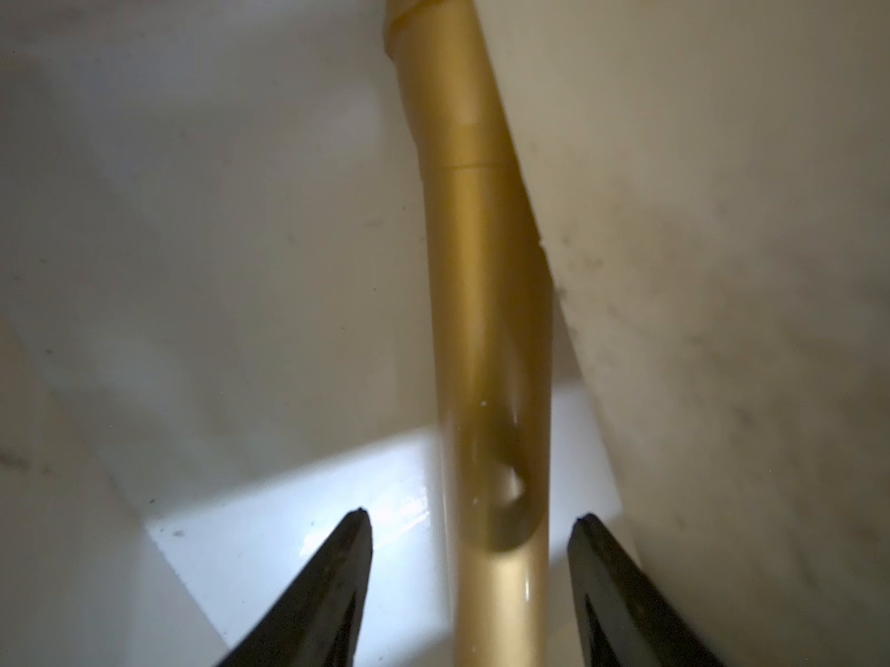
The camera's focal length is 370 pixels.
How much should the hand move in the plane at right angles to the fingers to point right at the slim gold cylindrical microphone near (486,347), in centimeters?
0.5 cm to the right; 4.4 cm up
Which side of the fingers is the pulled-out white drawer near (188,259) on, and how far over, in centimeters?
8.2 cm to the left
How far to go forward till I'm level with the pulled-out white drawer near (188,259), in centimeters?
4.4 cm
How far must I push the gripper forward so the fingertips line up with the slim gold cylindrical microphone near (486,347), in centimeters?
1.4 cm
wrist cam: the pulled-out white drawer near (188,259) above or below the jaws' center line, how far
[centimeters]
5.4 cm up
